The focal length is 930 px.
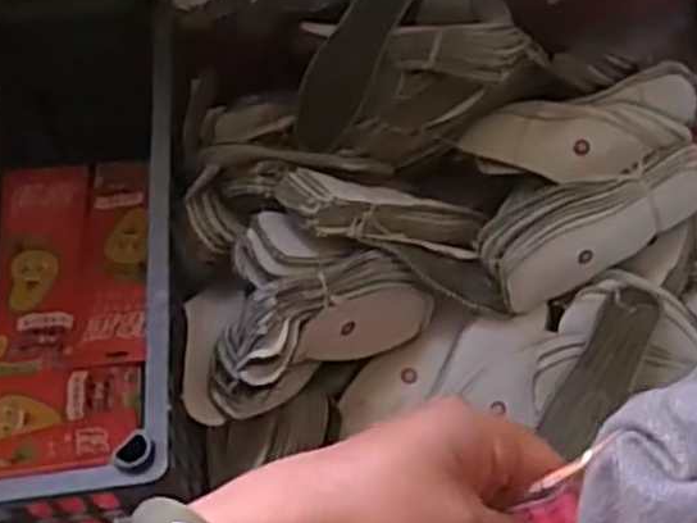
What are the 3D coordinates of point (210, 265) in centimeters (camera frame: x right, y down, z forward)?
(-11.6, 0.4, 78.9)

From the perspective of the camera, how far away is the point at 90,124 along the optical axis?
38.81 inches

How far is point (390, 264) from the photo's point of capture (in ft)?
2.682

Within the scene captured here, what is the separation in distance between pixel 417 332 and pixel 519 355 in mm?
100

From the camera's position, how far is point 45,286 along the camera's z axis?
3.023ft

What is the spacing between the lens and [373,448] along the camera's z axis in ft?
1.008

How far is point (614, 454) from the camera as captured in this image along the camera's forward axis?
31.7 centimetres

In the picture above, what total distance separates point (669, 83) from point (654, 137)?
5.5 centimetres

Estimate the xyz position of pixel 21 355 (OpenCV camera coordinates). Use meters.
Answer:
(-0.305, 0.088, 0.877)

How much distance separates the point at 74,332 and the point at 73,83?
0.855 ft

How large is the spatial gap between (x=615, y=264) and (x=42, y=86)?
0.598m

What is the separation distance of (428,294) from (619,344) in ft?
0.595

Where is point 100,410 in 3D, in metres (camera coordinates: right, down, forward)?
(-0.223, 0.135, 0.845)

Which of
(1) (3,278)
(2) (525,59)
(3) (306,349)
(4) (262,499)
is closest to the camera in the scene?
(4) (262,499)

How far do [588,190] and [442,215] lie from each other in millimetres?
140

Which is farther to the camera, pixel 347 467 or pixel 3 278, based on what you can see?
pixel 3 278

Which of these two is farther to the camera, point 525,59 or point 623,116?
point 525,59

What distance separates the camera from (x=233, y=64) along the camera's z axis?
1.024 meters

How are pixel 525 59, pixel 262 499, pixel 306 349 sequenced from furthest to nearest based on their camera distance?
pixel 525 59 > pixel 306 349 > pixel 262 499

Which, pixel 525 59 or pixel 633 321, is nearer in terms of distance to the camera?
pixel 633 321

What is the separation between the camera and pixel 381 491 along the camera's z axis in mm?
293

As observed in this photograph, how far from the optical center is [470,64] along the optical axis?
94.3 centimetres

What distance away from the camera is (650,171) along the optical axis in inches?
34.42
